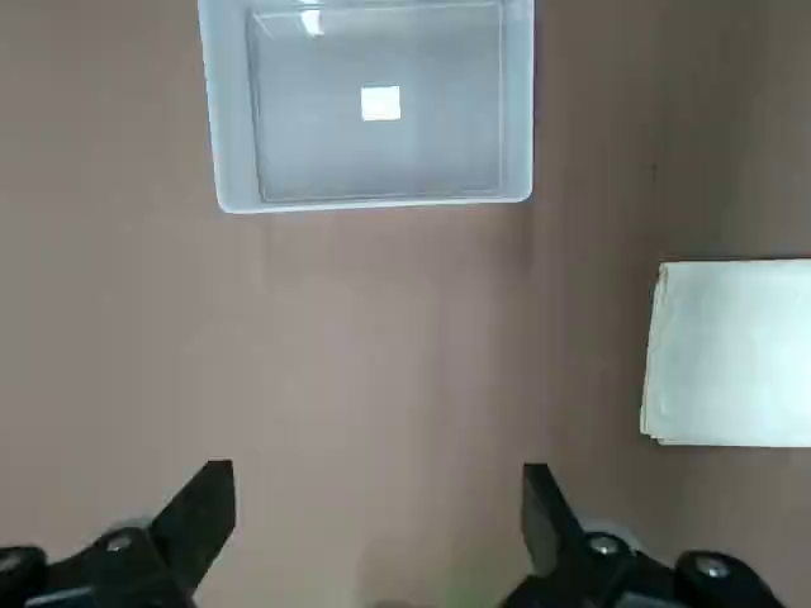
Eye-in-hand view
the small white label at (378, 100) est. width (inches): 2
the small white label at (378, 100) depth (from camera) (inches): 23
